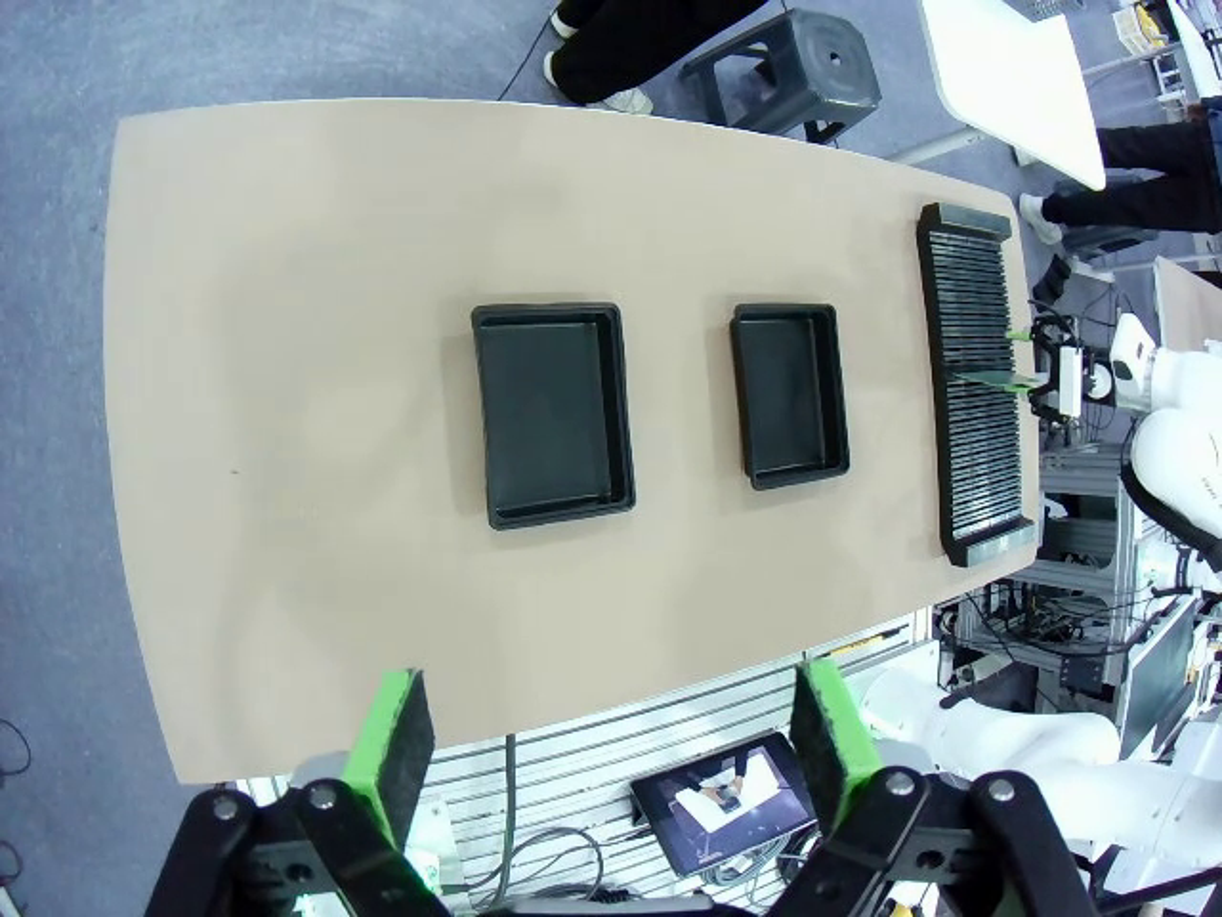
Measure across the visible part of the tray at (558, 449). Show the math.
True size ≈ 18.8 cm
Opposite edges: (545, 307), (562, 520)
Size in the image = √((562 − 545)² + (520 − 307)²) = 214 px
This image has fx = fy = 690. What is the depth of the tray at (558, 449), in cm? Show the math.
Distance from the camera = focal length × true size / size in the image = 690 × 18.8 / 214 = 60.6 cm
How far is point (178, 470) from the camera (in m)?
0.49
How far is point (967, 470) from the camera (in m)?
0.85
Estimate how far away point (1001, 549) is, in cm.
85.7
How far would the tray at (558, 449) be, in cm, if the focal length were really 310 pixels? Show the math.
Distance from the camera = focal length × true size / size in the image = 310 × 18.8 / 214 = 27.2 cm
